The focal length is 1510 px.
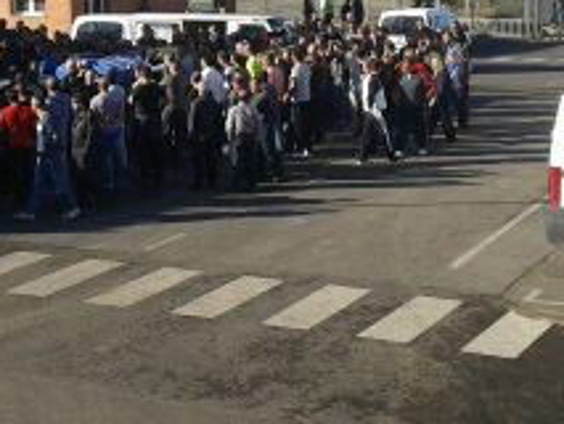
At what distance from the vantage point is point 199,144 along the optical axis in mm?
21577

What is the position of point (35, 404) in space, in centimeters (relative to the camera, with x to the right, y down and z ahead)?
(-188, 147, 1150)

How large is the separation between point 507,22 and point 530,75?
44.5 ft

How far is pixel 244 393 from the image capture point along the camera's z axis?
12.0m

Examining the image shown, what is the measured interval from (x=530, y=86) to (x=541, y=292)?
21452mm

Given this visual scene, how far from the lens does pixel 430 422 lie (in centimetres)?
1149

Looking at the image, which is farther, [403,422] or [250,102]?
[250,102]

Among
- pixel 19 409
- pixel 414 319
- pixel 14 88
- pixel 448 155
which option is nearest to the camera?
pixel 19 409

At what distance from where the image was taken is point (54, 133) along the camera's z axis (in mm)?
18886

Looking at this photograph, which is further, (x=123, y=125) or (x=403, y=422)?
(x=123, y=125)

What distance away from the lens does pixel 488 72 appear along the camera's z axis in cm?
4014

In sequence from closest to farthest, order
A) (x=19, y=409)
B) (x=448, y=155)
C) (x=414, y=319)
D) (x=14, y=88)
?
(x=19, y=409), (x=414, y=319), (x=14, y=88), (x=448, y=155)

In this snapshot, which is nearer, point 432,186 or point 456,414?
point 456,414

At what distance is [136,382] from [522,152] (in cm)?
1457

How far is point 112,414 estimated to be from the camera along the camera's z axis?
11323 millimetres

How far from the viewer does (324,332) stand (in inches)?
550

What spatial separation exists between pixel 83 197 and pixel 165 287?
4.78 metres

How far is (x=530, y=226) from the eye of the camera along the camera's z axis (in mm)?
19150

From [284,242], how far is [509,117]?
1348 centimetres

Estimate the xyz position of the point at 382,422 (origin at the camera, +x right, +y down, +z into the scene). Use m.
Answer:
(0.72, 1.55, 11.44)

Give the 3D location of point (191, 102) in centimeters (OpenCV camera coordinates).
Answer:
(-131, -161, 2216)

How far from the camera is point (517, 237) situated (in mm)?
18484

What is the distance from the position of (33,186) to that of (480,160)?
27.4 ft
